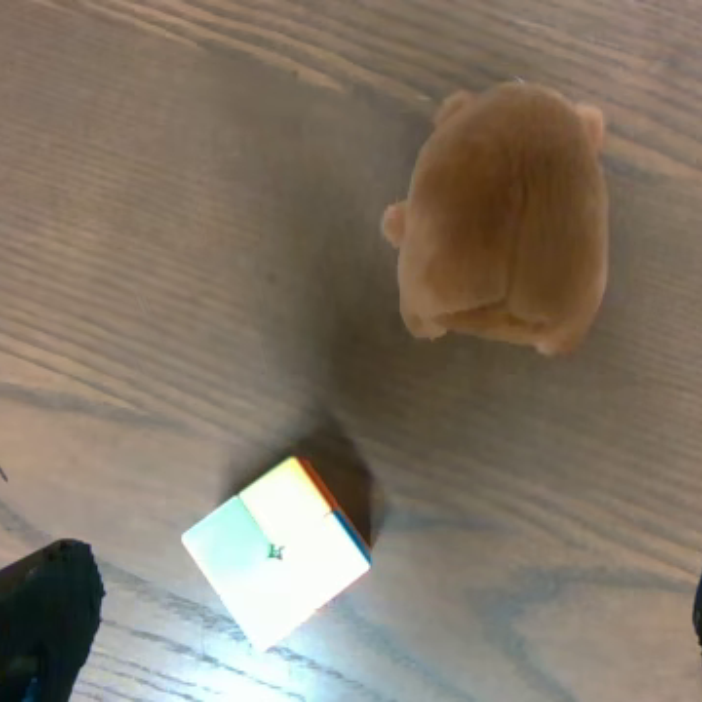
[request] How far ahead, along the approach direction, is the small multicoloured cube at (277, 548) from the gripper fingers? [m] Leave out the unit.
[reply] 0.100
[request] gripper pushed 0.2 metres where it points... still short of the plush at (494, 227)? True or false?
[reply] False
[request] Is the small multicoloured cube at (277, 548) left or right of the gripper, and by how much? [m] Leave out the unit. Positive means right.
[reply] -0.039
[request] In the left-right direction, how far is the plush at (494, 227) from the fingers? [m] Leave out the unit. Count right as positive.
[reply] 0.038
